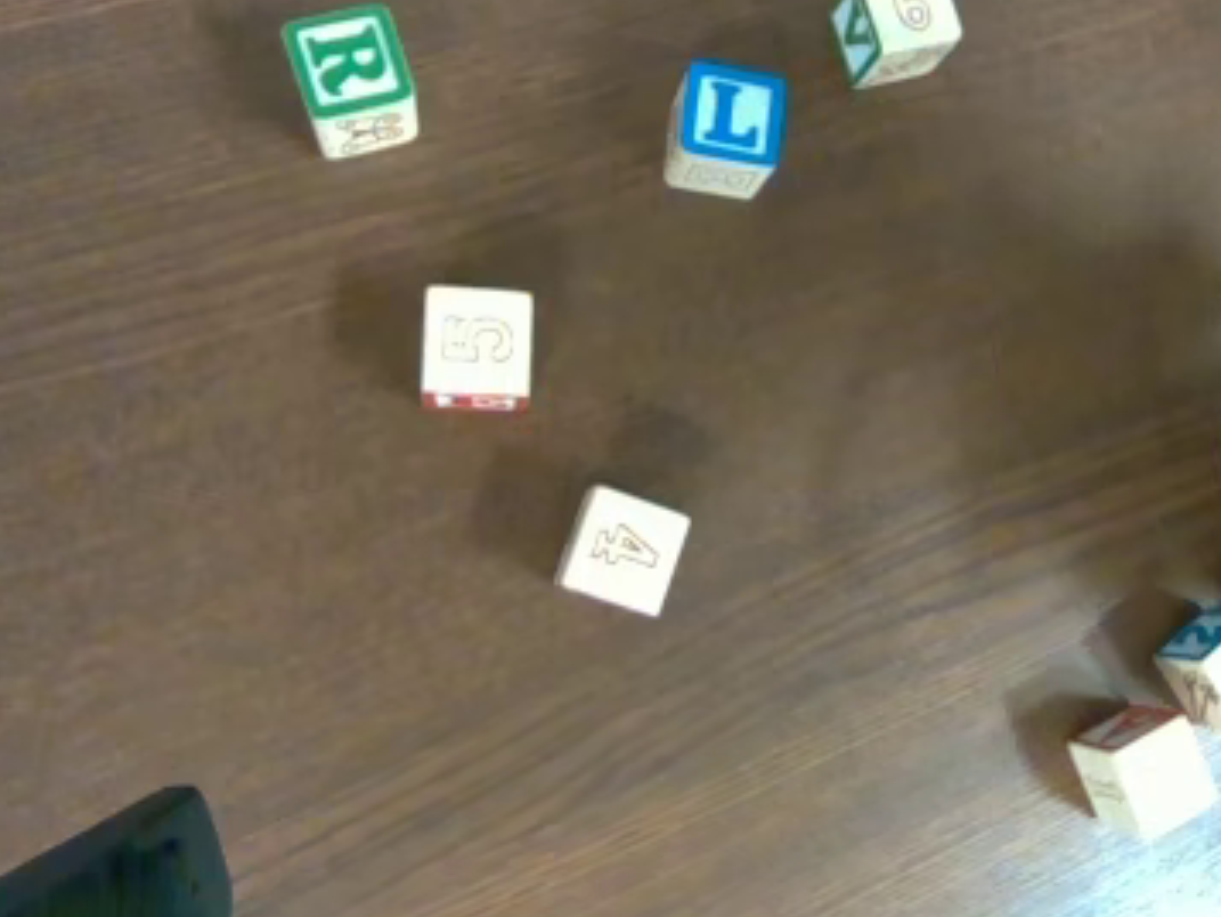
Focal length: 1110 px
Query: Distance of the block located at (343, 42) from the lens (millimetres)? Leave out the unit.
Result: 316
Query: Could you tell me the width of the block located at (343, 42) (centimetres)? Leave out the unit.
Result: 3.1
